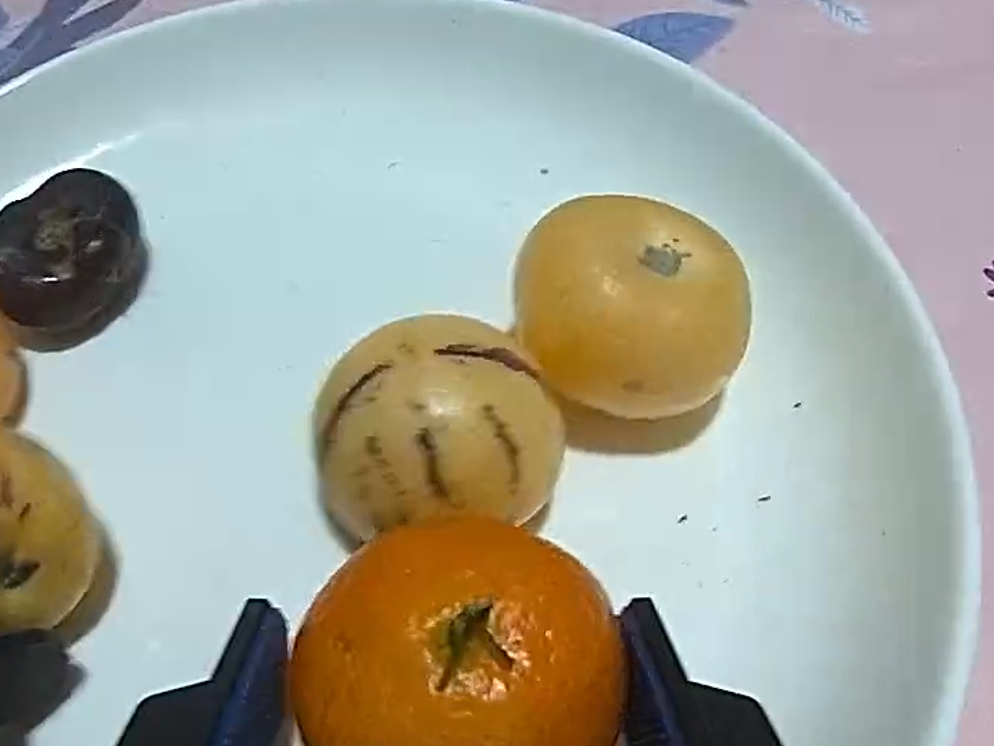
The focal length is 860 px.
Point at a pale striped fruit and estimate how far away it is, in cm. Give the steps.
Position in the image: (439, 425)
Edges: (313, 438), (560, 409)
Size in pixels = sqrt((560 - 313)^2 + (438 - 409)^2) = 249 px
Real size: about 3.9 cm
Depth = focal length * real size / size in pixels = 860 * 3.9 / 249 = 13.5 cm
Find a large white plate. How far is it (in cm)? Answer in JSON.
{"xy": [853, 460], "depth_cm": 13.9}
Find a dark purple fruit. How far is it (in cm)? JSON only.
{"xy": [61, 254], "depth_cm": 17.0}
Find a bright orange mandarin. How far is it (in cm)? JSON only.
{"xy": [457, 682], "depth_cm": 9.7}
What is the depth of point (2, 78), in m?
0.27
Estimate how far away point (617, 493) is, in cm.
15.5
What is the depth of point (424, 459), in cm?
12.5
